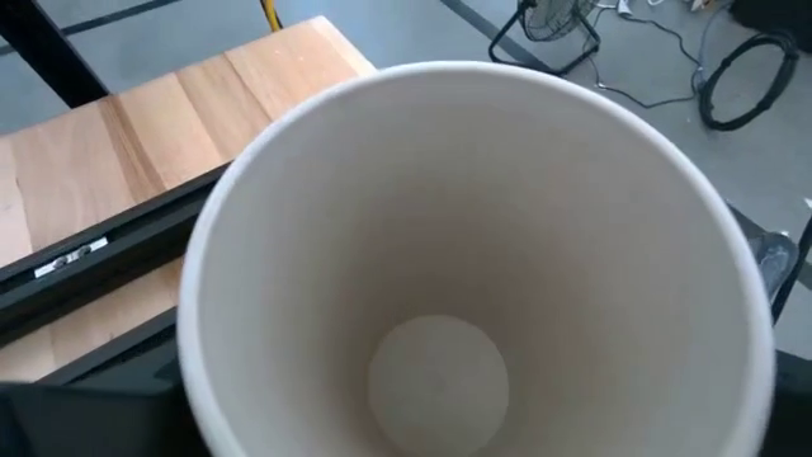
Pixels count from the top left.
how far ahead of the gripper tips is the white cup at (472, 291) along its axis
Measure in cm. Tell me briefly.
Around 1.7 cm forward.
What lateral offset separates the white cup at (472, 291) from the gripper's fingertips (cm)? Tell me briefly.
Close to 0.9 cm to the right.
